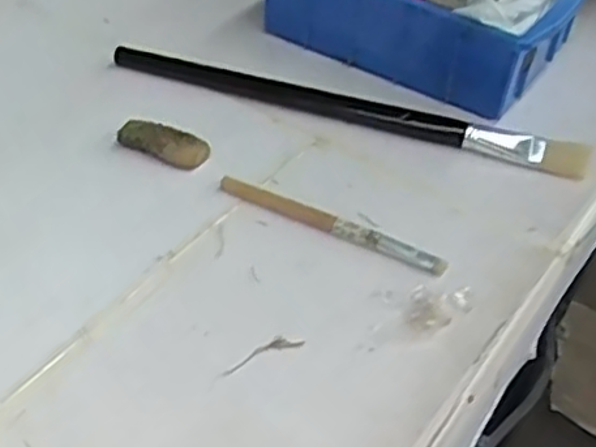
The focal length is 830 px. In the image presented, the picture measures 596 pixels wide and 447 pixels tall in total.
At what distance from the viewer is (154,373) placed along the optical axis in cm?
36.7

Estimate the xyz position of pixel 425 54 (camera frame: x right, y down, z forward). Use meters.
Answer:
(0.081, -0.107, 0.519)

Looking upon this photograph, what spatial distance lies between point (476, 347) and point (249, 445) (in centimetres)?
11.7

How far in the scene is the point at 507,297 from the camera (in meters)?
0.41

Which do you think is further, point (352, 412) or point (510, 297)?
point (510, 297)

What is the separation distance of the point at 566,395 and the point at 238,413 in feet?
2.35

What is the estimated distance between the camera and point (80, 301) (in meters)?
0.40

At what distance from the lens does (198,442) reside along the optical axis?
13.47 inches

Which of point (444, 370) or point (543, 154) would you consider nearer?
point (444, 370)

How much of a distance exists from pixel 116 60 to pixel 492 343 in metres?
0.31

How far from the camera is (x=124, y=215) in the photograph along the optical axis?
0.44m

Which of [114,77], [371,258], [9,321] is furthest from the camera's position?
[114,77]

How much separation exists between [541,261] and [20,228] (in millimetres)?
271

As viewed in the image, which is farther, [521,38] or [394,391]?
[521,38]

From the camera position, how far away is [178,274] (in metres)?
0.41

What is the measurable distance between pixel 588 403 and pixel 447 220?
2.012 feet

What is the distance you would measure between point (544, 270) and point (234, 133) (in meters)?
0.19

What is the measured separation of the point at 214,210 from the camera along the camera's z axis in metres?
0.44

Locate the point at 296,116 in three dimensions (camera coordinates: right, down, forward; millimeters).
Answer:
(-1, -66, 507)

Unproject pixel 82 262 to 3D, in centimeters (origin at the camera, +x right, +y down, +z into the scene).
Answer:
(-10.8, 2.0, 41.5)

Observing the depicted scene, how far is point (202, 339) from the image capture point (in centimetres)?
38.3

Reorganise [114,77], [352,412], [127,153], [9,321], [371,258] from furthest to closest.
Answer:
[114,77] > [127,153] > [371,258] > [9,321] > [352,412]

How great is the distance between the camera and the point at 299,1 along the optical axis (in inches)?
21.63
